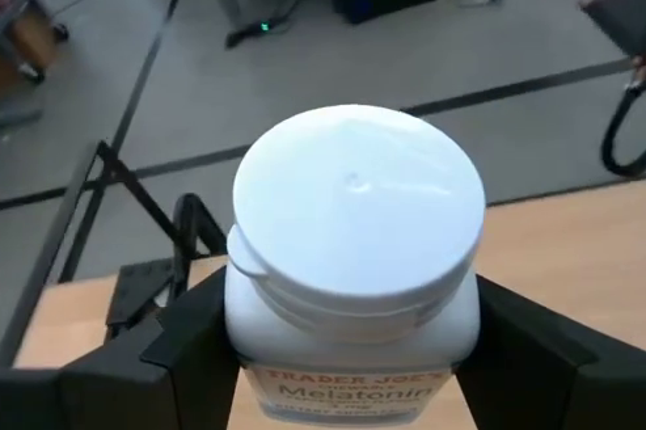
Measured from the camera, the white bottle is 2 inches away.
